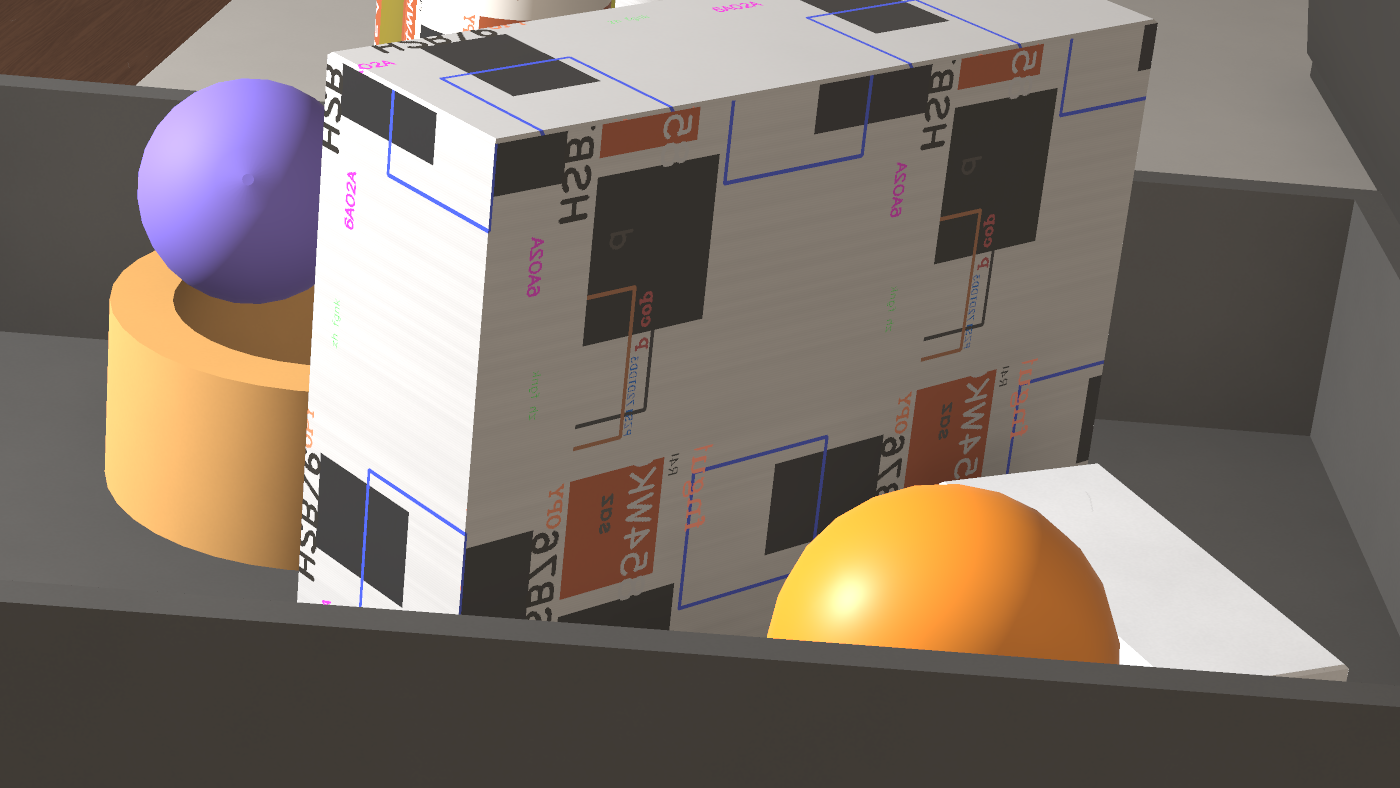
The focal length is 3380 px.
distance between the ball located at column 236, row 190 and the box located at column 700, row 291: 5 inches
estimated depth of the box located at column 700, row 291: 30 inches
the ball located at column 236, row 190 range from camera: 32 inches
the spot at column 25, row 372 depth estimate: 36 inches
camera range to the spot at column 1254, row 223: 37 inches
